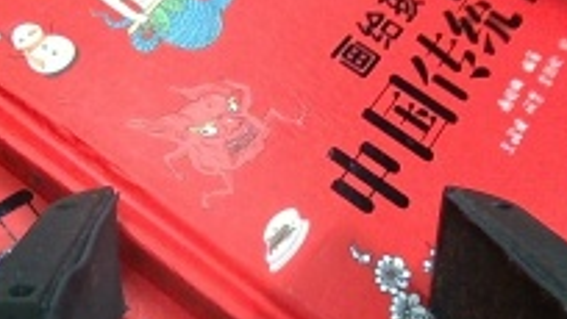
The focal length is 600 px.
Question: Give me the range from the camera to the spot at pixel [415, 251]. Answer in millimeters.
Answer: 102 millimeters, roughly.

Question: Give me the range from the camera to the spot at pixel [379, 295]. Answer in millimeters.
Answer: 96 millimeters, roughly.

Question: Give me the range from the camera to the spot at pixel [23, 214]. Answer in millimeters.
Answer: 93 millimeters, roughly.

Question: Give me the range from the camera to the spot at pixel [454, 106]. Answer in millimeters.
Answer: 126 millimeters, roughly.

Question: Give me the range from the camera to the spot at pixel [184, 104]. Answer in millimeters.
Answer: 104 millimeters, roughly.

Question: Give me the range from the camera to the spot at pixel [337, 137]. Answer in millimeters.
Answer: 110 millimeters, roughly.

